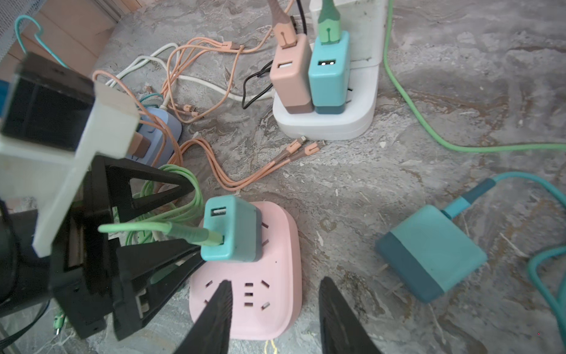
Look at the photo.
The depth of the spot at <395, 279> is 16 centimetres.
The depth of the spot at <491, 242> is 15 centimetres.
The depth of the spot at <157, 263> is 12 centimetres.
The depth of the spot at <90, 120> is 9 centimetres.
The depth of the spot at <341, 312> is 7 centimetres.
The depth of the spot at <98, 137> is 10 centimetres.
